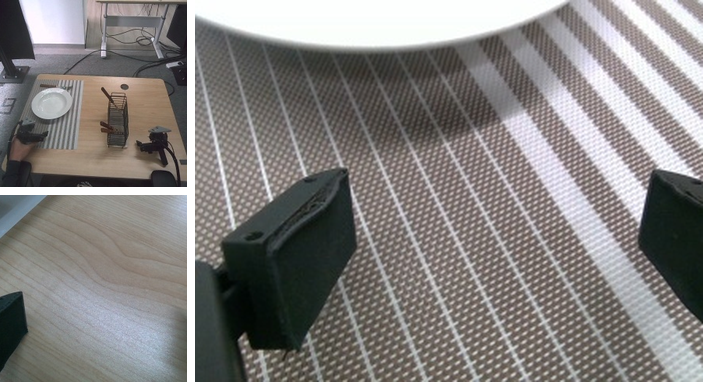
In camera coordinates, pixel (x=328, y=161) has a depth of 5 inches.
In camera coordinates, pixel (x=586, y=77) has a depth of 6 inches.
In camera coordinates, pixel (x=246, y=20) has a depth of 4 inches.
